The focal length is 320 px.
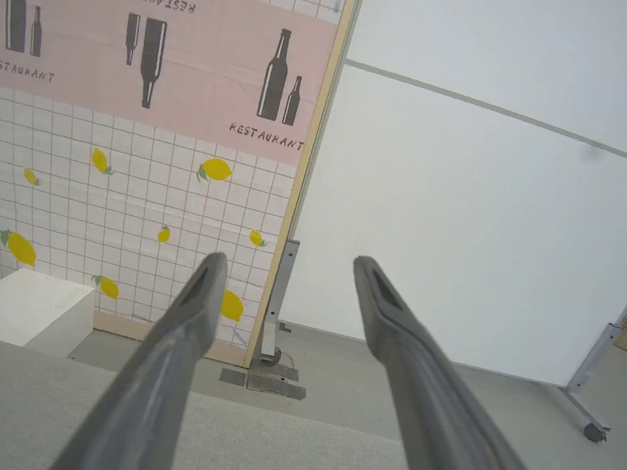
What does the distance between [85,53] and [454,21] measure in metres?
0.882

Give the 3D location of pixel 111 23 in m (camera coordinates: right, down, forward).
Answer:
(-0.439, -0.463, 0.643)

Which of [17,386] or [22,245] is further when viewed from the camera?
[22,245]

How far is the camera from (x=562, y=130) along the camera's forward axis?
922 millimetres

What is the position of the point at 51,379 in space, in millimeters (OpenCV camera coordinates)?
(-306, 170, 340)

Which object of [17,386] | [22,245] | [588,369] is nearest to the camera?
[17,386]

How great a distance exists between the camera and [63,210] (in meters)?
0.768

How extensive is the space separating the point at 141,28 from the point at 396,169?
2.364ft

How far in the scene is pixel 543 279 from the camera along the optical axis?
107.2cm

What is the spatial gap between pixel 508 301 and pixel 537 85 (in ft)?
2.102

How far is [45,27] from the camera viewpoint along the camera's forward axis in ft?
2.077

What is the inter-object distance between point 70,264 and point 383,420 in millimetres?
981

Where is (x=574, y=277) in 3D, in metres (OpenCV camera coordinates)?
(0.815, 0.134, 1.074)

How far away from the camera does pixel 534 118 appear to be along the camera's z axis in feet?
2.973

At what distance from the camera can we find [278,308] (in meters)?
1.065

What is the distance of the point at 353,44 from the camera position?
82.2cm

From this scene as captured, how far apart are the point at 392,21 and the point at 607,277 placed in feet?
3.354

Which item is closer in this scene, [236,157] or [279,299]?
[236,157]

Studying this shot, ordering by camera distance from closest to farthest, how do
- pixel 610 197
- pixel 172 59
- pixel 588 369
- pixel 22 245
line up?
pixel 172 59 < pixel 22 245 < pixel 610 197 < pixel 588 369

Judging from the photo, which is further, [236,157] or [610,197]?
[610,197]

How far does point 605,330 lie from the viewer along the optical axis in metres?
1.145

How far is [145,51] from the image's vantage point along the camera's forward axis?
26.23 inches

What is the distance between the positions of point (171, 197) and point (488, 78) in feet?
2.851
